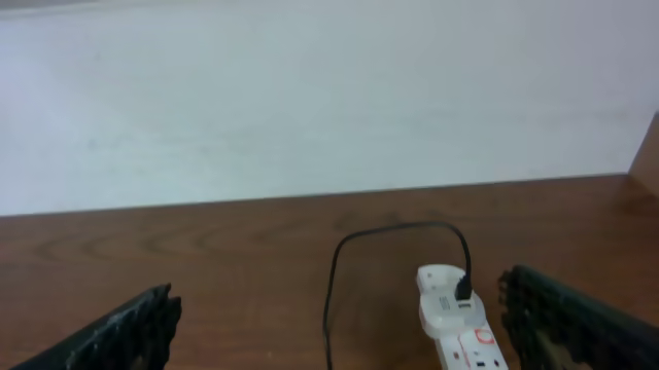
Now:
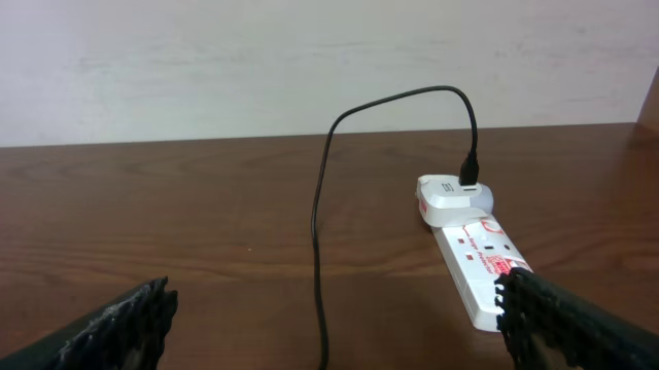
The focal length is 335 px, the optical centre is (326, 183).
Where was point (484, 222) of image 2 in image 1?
[477, 330]
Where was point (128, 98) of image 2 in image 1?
[138, 170]
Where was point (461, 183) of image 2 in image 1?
[457, 297]
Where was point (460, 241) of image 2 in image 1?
[455, 355]
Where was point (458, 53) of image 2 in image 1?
[457, 121]
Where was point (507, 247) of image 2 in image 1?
[496, 363]
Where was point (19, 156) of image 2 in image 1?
[40, 226]
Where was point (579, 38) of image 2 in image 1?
[574, 103]
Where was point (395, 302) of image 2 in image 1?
out of view
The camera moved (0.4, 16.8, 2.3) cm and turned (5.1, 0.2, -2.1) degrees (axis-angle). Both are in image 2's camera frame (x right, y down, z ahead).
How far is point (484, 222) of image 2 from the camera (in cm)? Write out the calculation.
Same point in image 1: (477, 330)
Lens distortion: small
With the camera's turn undone = (477, 330) rotated by (-5.1, -0.2, 2.1) degrees = (476, 373)
Disparity in y = 373 − 222 = 151 px
Pixels from centre = 373 − 183 = 190 px
Depth = (focal length × move down − pixels from centre × move ahead) / disparity = (335 × 16.8 − 190 × 2.3) / 151 = (5628 − 437) / 151 = 5191 / 151 = 34.4 cm
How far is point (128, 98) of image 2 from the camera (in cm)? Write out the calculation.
Same point in image 1: (138, 170)
Lens distortion: small
With the camera's turn undone = (138, 170) rotated by (-5.1, -0.2, 2.1) degrees = (137, 193)
Disparity in y = 193 − 98 = 95 px
Pixels from centre = 193 − 183 = 10 px
Depth = (focal length × move down − pixels from centre × move ahead) / disparity = (335 × 16.8 − 10 × 2.3) / 95 = (5628 − 23) / 95 = 5605 / 95 = 59.0 cm
